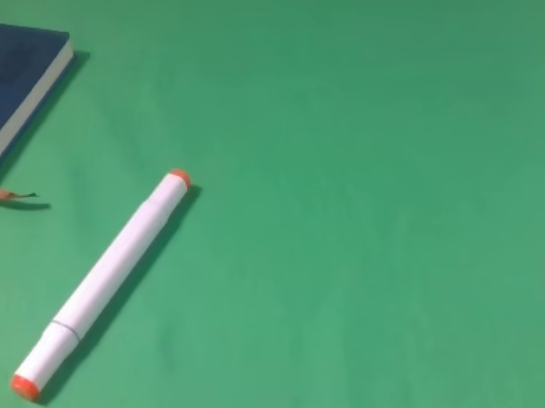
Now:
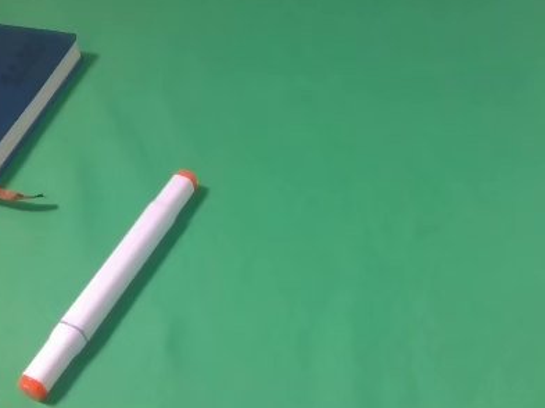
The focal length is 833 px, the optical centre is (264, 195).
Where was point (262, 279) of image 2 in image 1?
[255, 278]
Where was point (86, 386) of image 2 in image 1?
[78, 385]
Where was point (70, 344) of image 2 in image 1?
[62, 344]
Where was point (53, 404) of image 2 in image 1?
[45, 404]
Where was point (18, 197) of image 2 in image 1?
[11, 196]
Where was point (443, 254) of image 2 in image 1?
[434, 253]
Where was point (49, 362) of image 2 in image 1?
[41, 362]
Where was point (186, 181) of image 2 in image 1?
[179, 180]
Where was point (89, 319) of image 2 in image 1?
[81, 319]
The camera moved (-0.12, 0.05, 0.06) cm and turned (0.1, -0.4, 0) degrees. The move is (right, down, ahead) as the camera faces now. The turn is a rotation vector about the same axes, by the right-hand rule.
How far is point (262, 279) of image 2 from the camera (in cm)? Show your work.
Match in image 1: (255, 278)
Lens distortion: small
Without the rotation = (255, 278) rotated by (-0.1, 0.4, 0) degrees = (261, 279)
Parallax in x = 261 − 262 = -1 px, too small to triangulate
Depth by eye ≈ 44.5 cm
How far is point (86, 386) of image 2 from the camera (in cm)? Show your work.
Match in image 1: (78, 385)
Lens distortion: small
Without the rotation = (78, 385) rotated by (-0.1, 0.4, 0) degrees = (84, 386)
Parallax in x = 84 − 86 = -2 px, too small to triangulate
Depth by eye ≈ 41.2 cm
